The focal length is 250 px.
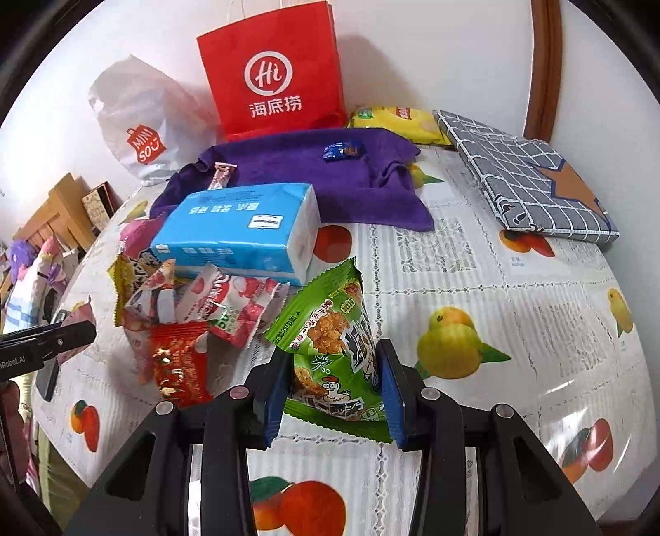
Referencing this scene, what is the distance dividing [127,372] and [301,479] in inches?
7.32

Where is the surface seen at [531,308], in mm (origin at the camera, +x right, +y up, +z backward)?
(177, -25, -178)

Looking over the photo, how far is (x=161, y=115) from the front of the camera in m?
0.30

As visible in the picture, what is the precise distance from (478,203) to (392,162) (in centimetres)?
11.9

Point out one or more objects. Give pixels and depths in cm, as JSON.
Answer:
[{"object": "grey checked pouch", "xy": [532, 186], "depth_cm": 26.2}, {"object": "small blue biscuit packet", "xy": [342, 151], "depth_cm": 34.7}, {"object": "yellow crisp bag", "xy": [396, 120], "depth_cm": 37.2}, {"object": "green chicken snack packet", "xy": [334, 342], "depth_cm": 8.5}, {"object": "red paper bag", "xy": [276, 70], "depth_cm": 29.3}, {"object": "purple towel", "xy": [330, 173], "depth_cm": 32.8}]

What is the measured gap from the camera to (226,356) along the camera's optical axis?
0.18m

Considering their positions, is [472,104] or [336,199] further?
[472,104]

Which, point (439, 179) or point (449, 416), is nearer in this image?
point (449, 416)

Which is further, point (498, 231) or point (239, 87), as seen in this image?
point (239, 87)

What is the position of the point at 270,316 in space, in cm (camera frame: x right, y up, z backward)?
(-5.0, -2.8, -19.1)

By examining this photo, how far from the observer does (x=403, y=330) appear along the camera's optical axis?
185 mm

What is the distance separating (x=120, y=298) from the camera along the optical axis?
0.17 metres

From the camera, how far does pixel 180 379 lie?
0.468 feet

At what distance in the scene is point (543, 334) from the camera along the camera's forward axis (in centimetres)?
16.1

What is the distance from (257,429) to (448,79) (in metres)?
0.61

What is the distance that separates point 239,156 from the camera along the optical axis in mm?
406

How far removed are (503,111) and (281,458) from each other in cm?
70.6

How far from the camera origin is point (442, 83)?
0.38 meters
